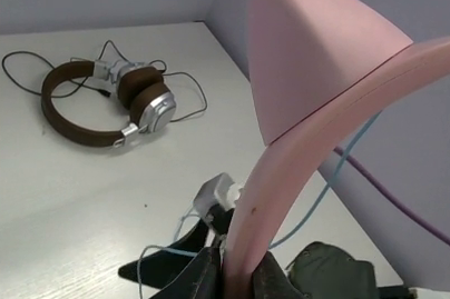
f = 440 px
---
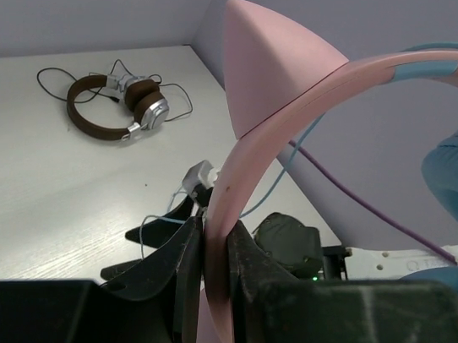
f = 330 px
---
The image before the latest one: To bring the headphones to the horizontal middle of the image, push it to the right.
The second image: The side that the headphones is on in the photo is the left.
